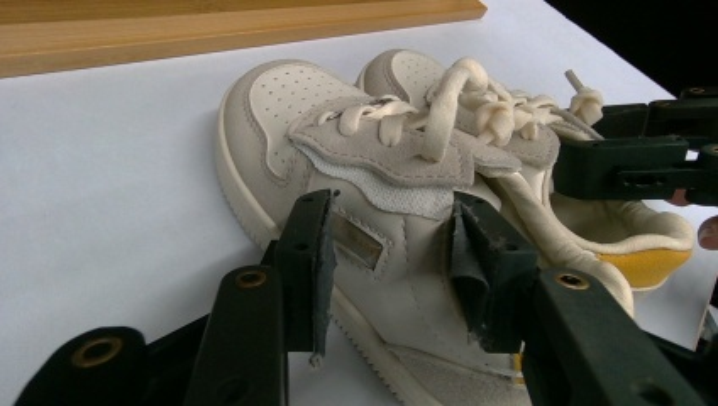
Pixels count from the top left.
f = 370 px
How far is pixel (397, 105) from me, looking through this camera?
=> 0.108 m.
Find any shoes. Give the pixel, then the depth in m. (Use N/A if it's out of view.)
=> (407, 170), 0.085 m
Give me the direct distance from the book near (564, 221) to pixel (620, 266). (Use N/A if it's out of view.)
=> N/A
